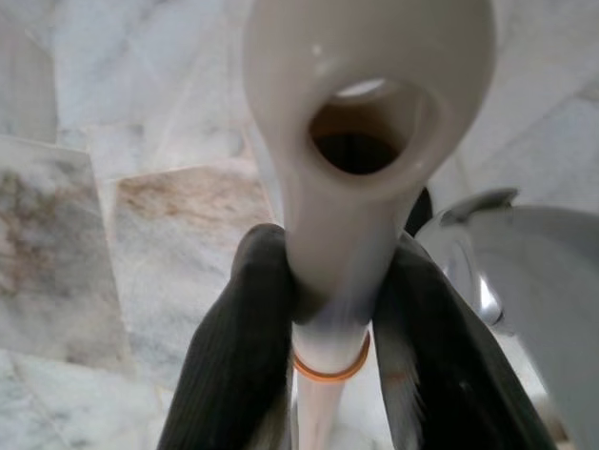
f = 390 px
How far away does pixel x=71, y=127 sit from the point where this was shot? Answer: 69.7 cm.
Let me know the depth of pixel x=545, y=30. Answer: 55.4 cm.
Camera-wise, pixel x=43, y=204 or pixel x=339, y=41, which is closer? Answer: Pixel x=339, y=41.
